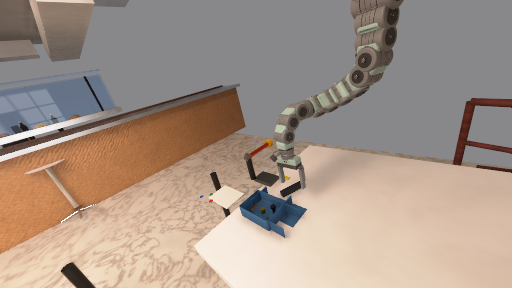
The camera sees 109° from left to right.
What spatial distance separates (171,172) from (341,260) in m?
3.285

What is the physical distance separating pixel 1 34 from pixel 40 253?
363.9 centimetres

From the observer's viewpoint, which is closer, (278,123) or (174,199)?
(278,123)

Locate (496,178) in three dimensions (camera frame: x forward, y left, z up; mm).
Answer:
(771, -1001, -144)

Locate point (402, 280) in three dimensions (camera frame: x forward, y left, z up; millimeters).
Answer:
(526, -416, -388)

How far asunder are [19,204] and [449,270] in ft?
13.121

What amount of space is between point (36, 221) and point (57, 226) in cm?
22.8

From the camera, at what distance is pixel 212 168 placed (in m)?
3.135

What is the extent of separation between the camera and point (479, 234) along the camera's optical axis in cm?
59.1

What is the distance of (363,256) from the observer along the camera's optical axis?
0.607 meters

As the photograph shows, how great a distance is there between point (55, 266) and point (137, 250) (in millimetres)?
891

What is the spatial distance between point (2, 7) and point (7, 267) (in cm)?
316.8

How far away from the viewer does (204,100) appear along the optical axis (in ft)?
13.088

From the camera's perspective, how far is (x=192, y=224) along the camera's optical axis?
2.016m

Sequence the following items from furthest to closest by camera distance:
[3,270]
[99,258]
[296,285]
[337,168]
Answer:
1. [3,270]
2. [99,258]
3. [337,168]
4. [296,285]

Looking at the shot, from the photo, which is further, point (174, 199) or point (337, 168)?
point (174, 199)

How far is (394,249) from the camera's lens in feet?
1.988

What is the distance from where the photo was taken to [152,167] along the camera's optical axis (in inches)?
134.12

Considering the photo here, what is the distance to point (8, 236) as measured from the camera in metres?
2.310

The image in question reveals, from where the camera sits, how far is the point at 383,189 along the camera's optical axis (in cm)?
85.2

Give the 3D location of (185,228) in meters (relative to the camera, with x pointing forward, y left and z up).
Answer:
(1.984, 0.755, -0.905)

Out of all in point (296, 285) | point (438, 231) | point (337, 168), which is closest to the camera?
point (296, 285)
